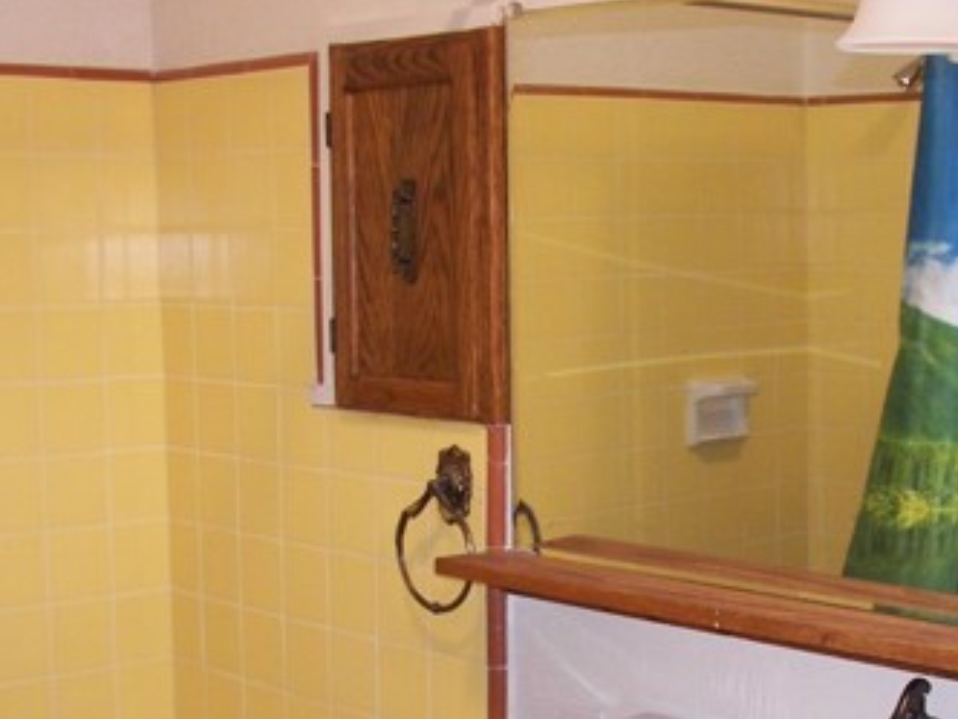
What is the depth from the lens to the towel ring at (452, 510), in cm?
250.5
